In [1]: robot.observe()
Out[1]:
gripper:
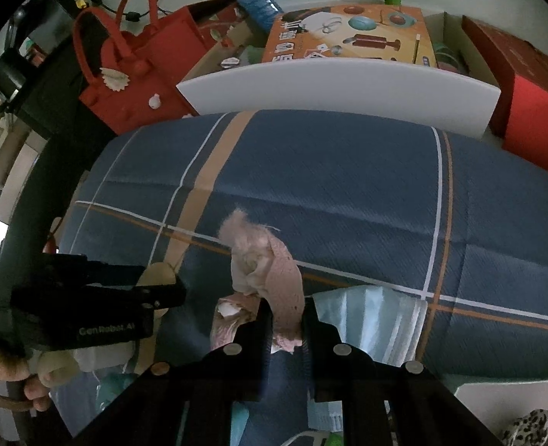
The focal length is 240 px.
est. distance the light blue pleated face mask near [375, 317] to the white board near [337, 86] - 0.22 meters
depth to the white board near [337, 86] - 0.22 meters
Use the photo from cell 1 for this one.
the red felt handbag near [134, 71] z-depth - 0.27 meters
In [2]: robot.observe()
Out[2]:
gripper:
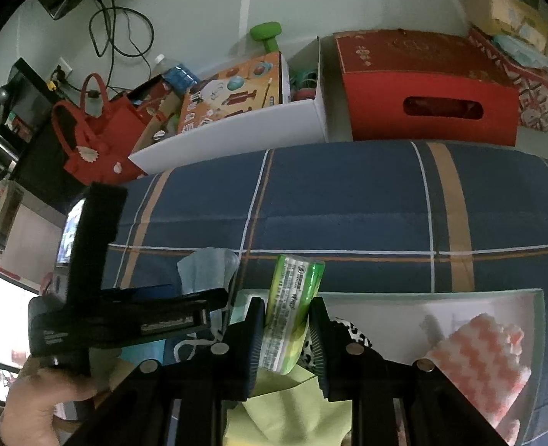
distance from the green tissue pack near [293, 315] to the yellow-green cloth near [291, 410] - 0.07 meters
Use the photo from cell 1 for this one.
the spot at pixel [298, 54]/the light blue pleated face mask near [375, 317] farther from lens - the spot at pixel [298, 54]
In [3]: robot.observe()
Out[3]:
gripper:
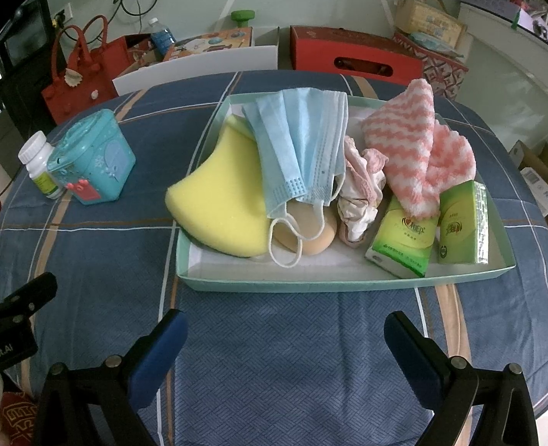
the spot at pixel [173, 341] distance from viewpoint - 0.08 meters
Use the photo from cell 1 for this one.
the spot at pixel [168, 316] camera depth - 0.18 meters
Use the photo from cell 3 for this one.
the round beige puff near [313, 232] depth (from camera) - 0.16 meters
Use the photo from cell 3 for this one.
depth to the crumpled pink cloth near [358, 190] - 0.15 meters
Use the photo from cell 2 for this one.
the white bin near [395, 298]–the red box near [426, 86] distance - 0.31 meters
